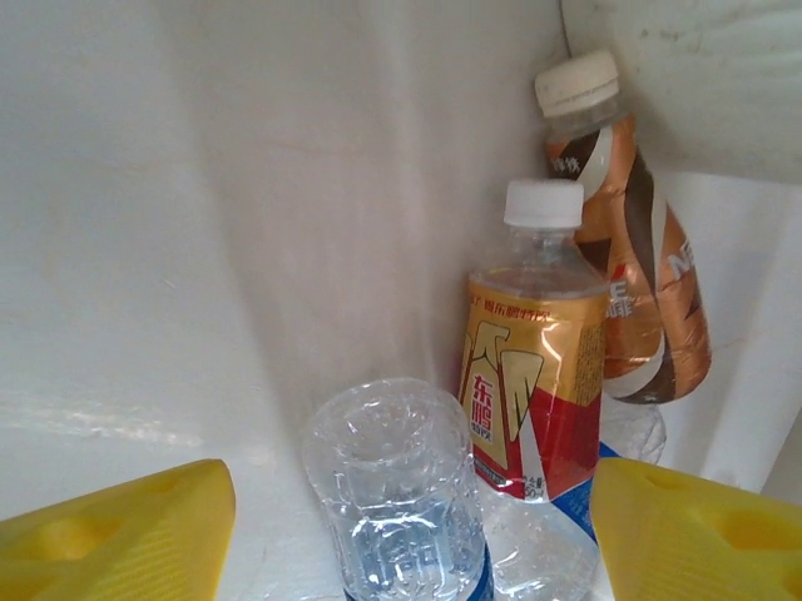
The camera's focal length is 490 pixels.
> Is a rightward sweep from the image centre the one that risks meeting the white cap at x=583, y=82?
yes
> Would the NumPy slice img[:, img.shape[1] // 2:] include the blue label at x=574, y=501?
yes
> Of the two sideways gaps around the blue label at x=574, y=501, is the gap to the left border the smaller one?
no
